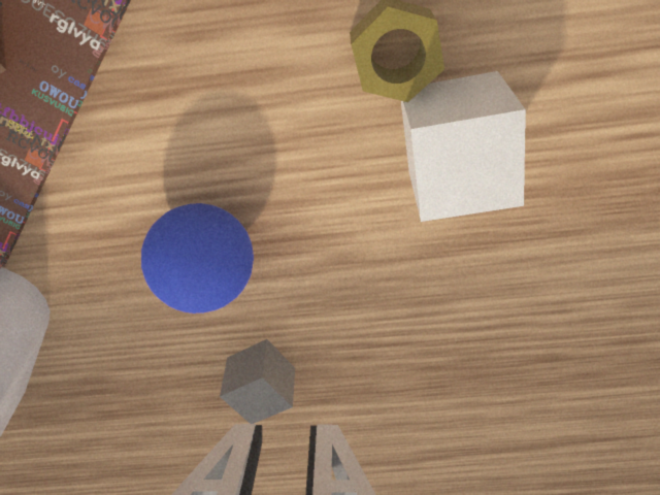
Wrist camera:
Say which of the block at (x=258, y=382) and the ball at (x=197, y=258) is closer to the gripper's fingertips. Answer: ball
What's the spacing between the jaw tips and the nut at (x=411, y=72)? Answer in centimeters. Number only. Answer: 11.5
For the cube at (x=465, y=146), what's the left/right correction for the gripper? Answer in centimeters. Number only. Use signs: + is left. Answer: -4.9
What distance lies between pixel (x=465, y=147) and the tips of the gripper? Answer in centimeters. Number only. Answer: 9.6
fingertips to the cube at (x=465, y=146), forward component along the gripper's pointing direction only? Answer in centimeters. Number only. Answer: 6.0
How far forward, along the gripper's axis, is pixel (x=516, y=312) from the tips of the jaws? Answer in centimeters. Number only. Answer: 12.5
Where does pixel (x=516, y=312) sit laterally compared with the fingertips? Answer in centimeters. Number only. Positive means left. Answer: -9.1
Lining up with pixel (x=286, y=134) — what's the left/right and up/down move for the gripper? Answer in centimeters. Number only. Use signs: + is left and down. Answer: 0.7, -5.8
